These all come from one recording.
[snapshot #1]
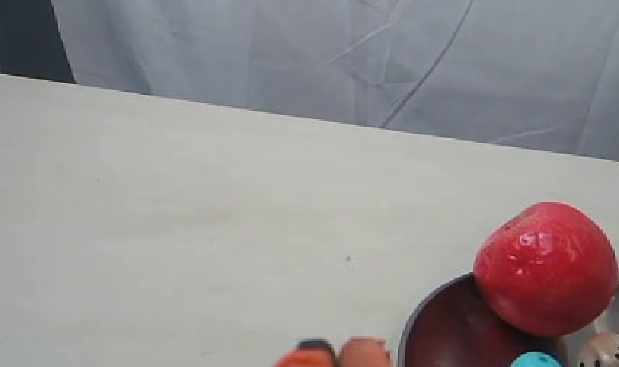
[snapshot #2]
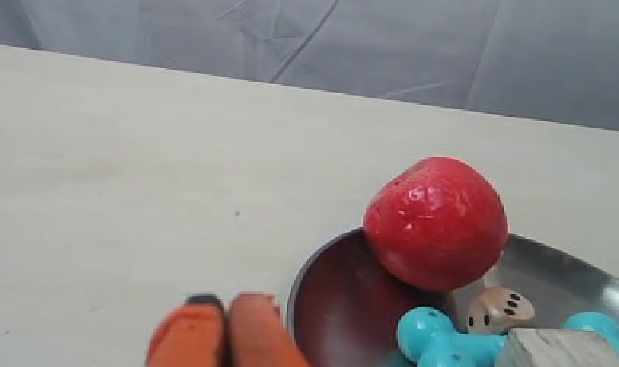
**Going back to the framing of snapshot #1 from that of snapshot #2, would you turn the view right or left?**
left

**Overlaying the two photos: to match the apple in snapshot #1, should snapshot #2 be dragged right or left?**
right

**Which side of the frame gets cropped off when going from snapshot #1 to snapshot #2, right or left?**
left

